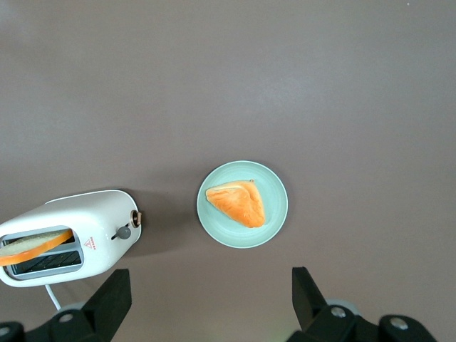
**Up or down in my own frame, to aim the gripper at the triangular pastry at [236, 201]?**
To aim directly at the triangular pastry at [236, 201], the end effector must shift, in its own frame, down.

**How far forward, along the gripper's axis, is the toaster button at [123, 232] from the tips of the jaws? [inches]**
In the pointing direction, the distance still to close between the jaws and the toaster button at [123, 232] is 13.2 inches.

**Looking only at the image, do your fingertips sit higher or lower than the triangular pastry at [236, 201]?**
The fingertips are lower in the image.

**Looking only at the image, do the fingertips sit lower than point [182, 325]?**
No.

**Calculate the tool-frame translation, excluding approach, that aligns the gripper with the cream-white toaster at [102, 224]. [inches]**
In the tool frame, pointing the fingers straight at the cream-white toaster at [102, 224] calls for a shift of 8.6 inches to the left and 3.2 inches down.

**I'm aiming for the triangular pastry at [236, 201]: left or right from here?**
To line up with the triangular pastry at [236, 201], the gripper must shift right.

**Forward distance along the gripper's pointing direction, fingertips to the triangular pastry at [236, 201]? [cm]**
To be level with the triangular pastry at [236, 201], the gripper must still advance 41.9 centimeters.

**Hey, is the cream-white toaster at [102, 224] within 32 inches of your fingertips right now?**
yes

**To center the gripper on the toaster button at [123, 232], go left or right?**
To grasp the toaster button at [123, 232], the jaws have to slide left.

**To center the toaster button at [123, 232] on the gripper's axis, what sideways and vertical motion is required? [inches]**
The alignment correction needed for the toaster button at [123, 232] in gripper coordinates is 7.5 inches to the left and 4.0 inches down.

